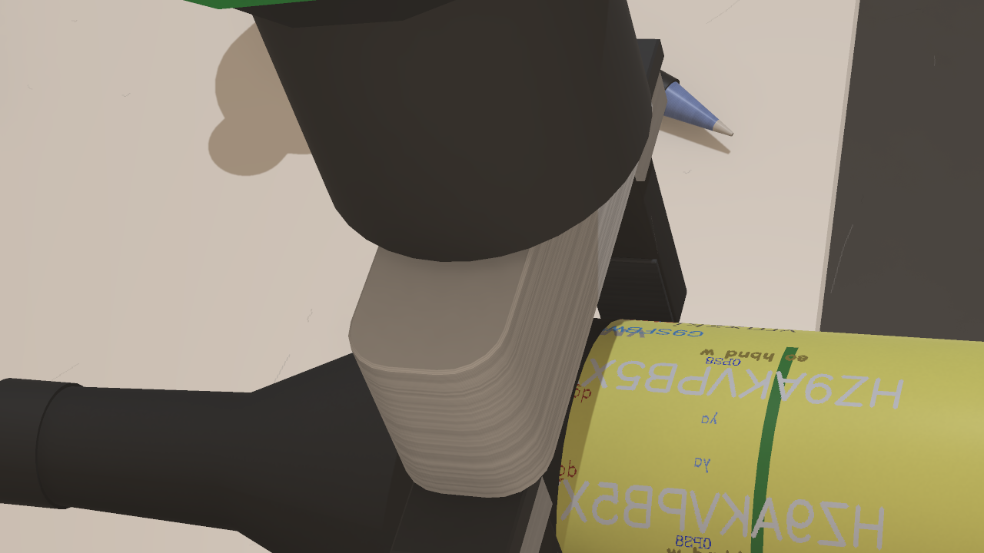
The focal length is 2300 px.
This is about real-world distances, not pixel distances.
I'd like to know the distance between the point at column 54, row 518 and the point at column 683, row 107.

324mm

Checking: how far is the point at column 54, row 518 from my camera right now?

918mm

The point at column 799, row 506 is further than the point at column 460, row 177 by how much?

69mm

